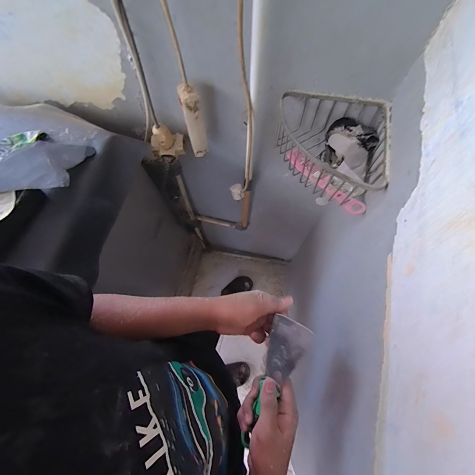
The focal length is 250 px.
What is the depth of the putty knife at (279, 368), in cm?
37.6
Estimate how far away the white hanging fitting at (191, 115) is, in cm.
58.5
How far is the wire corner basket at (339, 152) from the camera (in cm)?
50.3
